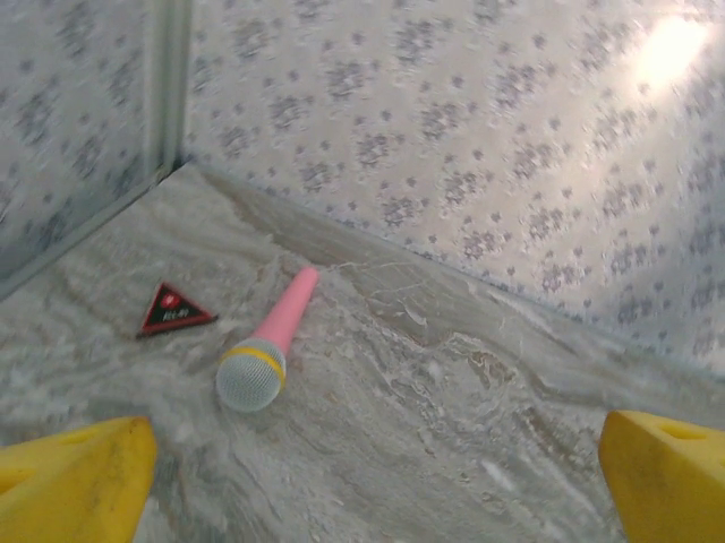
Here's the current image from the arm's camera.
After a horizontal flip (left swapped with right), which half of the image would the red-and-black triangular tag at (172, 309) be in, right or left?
right

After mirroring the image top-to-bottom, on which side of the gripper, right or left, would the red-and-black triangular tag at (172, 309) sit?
left

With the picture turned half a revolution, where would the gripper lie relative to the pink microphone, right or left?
left

